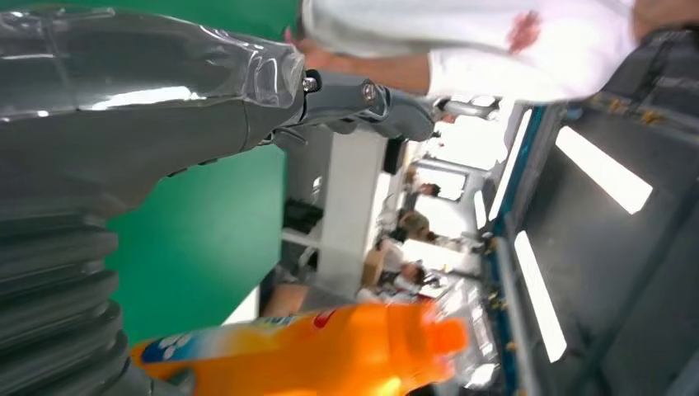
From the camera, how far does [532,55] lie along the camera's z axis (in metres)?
0.697

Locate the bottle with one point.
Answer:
(312,351)
